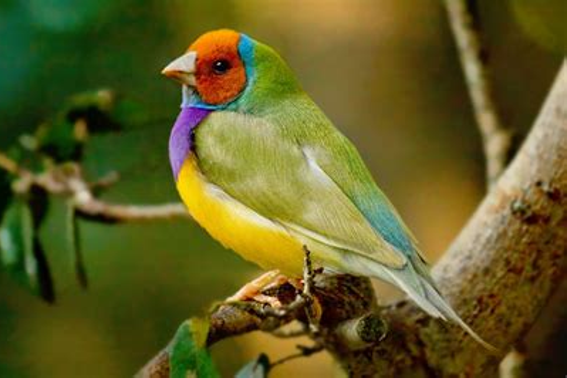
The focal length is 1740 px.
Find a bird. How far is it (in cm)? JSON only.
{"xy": [284, 174], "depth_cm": 52.2}
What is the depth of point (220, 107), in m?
0.543
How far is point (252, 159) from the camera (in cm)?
53.0
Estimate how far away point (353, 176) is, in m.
0.521
